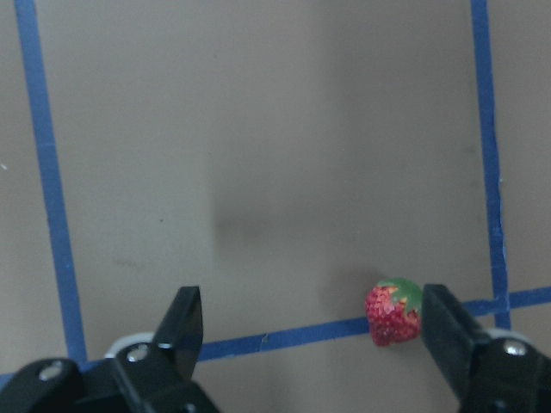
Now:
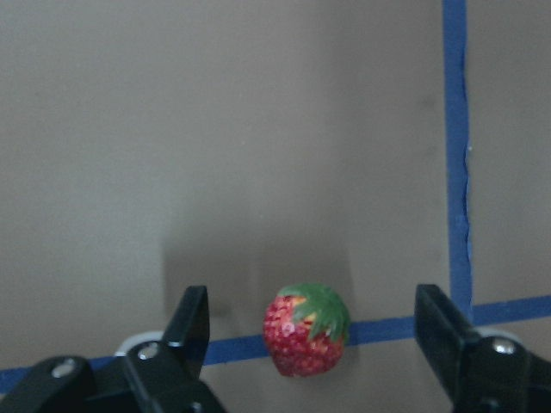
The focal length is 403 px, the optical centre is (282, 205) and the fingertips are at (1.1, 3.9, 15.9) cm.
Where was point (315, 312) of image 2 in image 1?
[406, 296]
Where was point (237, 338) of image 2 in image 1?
[342, 320]
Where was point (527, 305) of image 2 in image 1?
[548, 292]
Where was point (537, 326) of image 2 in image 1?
out of view
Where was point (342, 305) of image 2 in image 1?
[418, 291]
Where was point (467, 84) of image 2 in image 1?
[497, 137]
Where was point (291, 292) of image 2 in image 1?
[386, 284]
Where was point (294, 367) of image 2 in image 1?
[393, 335]
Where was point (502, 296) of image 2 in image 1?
[530, 285]
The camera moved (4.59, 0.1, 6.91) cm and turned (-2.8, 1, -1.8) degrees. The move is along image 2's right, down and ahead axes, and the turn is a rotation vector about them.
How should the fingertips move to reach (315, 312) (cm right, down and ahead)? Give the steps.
Match in image 1: (406, 296)
Lens distortion: small
Corrected for the turn = (406, 296) rotated by (2.8, -1, 1.8) degrees = (395, 279)
Disparity in x = 395 - 315 = 80 px
Pixels from centre = 395 - 282 = 113 px
Depth = (focal length * move right - pixels from centre * move ahead) / disparity = (403 * 4.59 - 113 * 6.91) / 80 = (1849.77 - 780.83) / 80 = 1068.94 / 80 = 13.4 cm
Right of the camera = (x - centre x) * depth / focal length = (315 - 282) * 13.4 / 403 = 1.1 cm
Down from the camera = (y - centre y) * depth / focal length = (312 - 205) * 13.4 / 403 = 3.6 cm
From the fingertips = (right, down, depth) - fingertips = (1.1, 3.6, 13.4) - (1.1, 3.9, 15.9) = (0.0, -0.3, -2.5) cm
Would closing now pinch that exact spot? yes
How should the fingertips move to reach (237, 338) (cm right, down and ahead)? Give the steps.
Match in image 1: (342, 320)
Lens distortion: small
Corrected for the turn = (342, 320) rotated by (2.8, -1, 1.8) degrees = (331, 300)
Disparity in x = 331 - 237 = 94 px
Pixels from centre = 331 - 282 = 49 px
Depth = (focal length * move right - pixels from centre * move ahead) / disparity = (403 * 4.59 - 49 * 6.91) / 94 = (1849.77 - 338.59) / 94 = 1511.18 / 94 = 16.1 cm
Right of the camera = (x - centre x) * depth / focal length = (237 - 282) * 16.1 / 403 = -1.8 cm
Down from the camera = (y - centre y) * depth / focal length = (338 - 205) * 16.1 / 403 = 5.3 cm
From the fingertips = (right, down, depth) - fingertips = (-1.8, 5.3, 16.1) - (1.1, 3.9, 15.9) = (-2.9, 1.4, 0.2) cm
Would closing now pinch that exact spot? maybe
